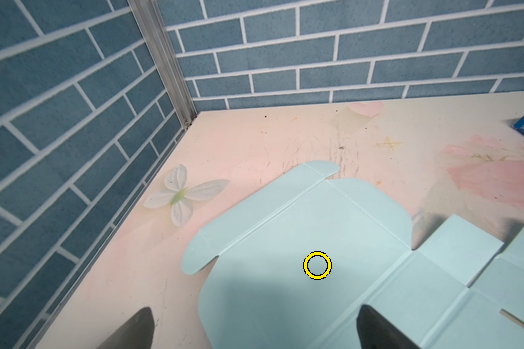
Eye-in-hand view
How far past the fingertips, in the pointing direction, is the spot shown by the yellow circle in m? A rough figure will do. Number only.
0.08
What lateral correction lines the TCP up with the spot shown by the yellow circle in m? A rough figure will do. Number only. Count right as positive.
+0.06
